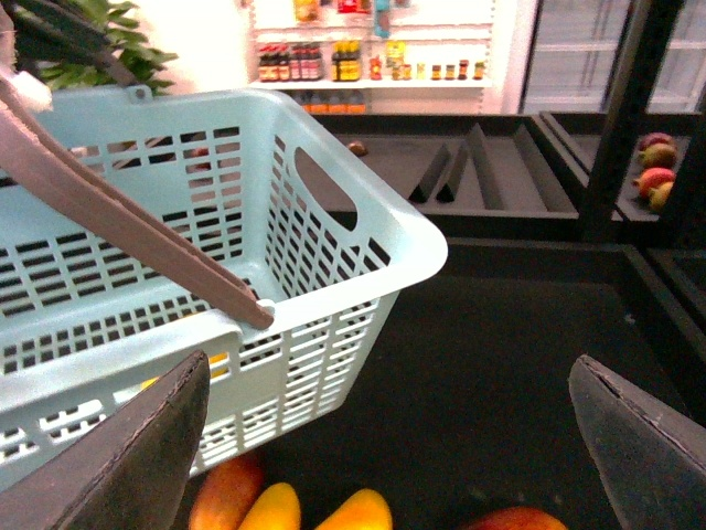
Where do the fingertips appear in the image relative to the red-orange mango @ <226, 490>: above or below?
above
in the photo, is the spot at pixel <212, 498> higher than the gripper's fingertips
no
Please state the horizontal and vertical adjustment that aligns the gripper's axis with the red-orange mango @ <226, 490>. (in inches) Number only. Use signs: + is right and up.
[-4.1, -9.4]
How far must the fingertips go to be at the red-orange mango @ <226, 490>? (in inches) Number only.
11.4
